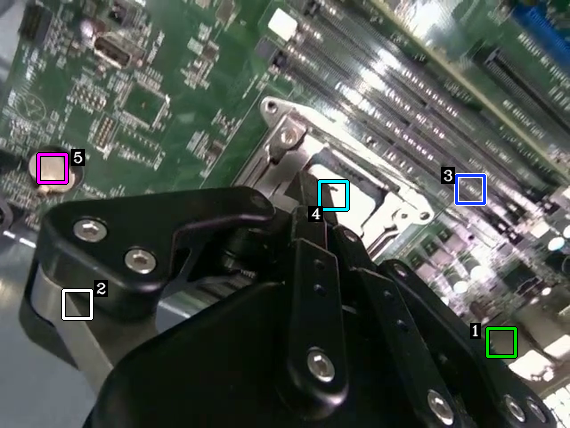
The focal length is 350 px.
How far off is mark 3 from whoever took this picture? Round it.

17 centimeters

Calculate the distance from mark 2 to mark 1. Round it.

23 centimeters

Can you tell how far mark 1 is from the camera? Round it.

21 centimeters

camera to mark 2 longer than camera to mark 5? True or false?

false

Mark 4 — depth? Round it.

17 centimeters

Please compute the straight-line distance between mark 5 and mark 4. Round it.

13 centimeters

